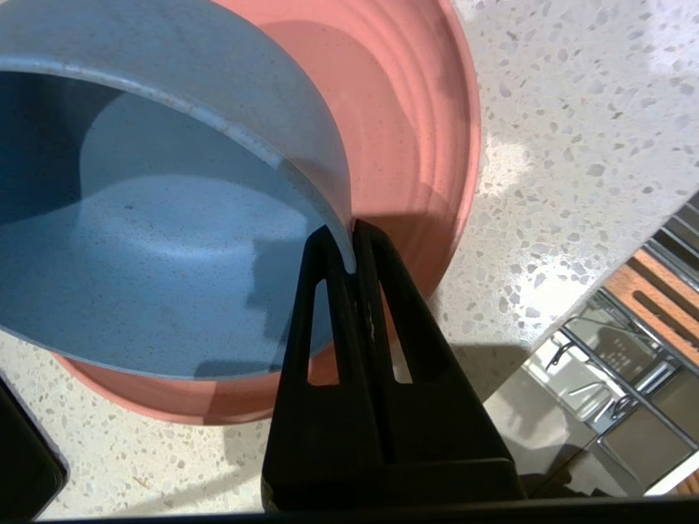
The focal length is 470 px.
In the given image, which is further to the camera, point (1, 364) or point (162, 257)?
point (1, 364)

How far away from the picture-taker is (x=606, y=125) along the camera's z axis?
0.555 feet

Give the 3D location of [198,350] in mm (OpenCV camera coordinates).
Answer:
(-54, 31, 162)

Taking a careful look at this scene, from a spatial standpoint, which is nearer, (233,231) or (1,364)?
(233,231)

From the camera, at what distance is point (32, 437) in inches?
8.27

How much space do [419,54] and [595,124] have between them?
0.216 ft

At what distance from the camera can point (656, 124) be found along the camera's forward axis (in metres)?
0.166

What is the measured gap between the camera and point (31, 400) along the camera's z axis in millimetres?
217

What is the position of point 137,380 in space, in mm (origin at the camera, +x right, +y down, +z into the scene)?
(-85, 47, 181)

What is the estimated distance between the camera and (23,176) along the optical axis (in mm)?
139

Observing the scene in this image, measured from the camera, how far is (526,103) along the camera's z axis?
175 millimetres

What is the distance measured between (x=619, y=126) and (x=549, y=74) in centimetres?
3.0

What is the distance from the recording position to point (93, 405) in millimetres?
209

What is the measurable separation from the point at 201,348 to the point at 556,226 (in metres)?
0.132

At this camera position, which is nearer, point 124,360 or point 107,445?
point 124,360

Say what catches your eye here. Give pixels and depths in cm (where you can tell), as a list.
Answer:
- light-blue bowl [84, 211]: 16.0 cm
- pink plate [419, 109]: 17.5 cm
- counter [587, 131]: 17.0 cm
- dish rack [681, 321]

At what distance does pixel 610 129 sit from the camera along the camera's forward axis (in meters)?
0.169

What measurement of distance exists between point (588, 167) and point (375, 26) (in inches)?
3.64
